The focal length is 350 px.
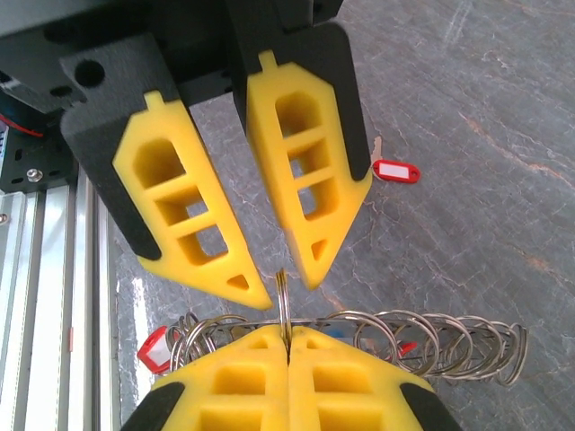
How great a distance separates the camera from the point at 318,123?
0.305 feet

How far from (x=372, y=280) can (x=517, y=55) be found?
0.38m

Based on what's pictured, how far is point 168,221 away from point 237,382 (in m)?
0.04

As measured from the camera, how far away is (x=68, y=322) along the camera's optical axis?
11.12 inches

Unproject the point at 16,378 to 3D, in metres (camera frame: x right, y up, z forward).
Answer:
(-0.206, -0.124, 0.261)

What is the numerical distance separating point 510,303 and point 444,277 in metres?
0.06

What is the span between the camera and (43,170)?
0.35 metres

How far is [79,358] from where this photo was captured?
26.9 centimetres

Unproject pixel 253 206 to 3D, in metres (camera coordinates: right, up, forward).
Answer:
(-0.036, 0.006, 0.337)

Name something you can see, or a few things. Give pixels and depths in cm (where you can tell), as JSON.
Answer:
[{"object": "rail", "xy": [45, 296], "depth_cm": 29.3}, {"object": "loose red key", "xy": [395, 171], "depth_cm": 35.2}, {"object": "keyring", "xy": [404, 346]}, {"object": "table", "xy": [467, 108], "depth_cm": 40.4}]

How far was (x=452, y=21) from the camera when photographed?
493mm

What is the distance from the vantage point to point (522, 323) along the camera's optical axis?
10.99 inches

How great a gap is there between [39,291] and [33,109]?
184 millimetres

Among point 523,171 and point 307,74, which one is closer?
point 307,74

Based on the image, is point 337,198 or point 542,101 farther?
point 542,101

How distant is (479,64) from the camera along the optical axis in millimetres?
444

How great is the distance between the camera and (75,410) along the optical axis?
25.1cm
